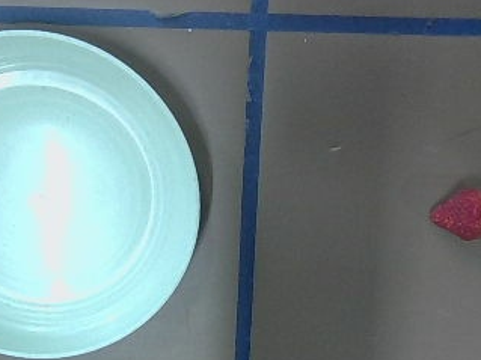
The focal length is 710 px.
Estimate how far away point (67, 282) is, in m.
0.445
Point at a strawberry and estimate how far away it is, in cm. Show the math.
Pixel: (469, 214)
Edges: (460, 192), (470, 239)
Size in pixels = sqrt((470 - 460)**2 + (239 - 192)**2) = 48 px
True size ~ 2.9 cm
Distance from the camera = focal length * true size / size in pixels = 710 * 2.9 / 48 = 42.9 cm
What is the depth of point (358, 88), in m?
0.421
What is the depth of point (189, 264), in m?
0.449
